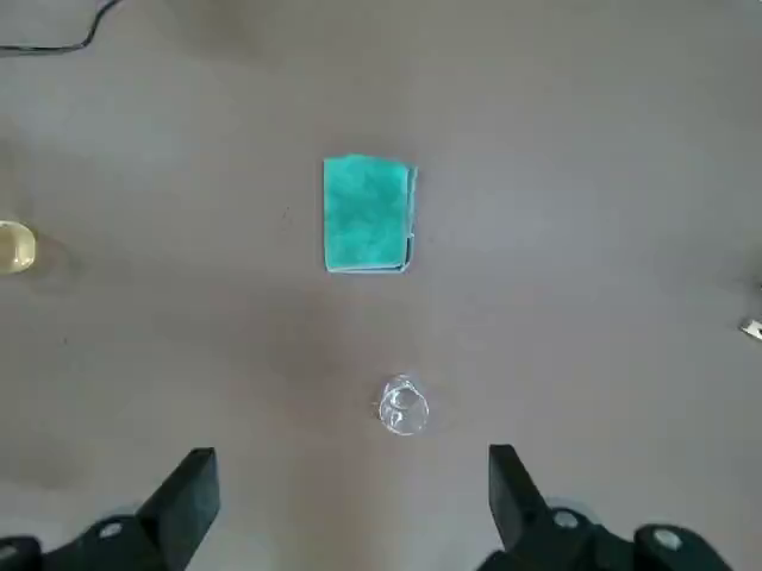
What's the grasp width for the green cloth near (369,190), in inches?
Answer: 4.5 in.
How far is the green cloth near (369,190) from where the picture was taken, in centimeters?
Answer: 58.7 cm.
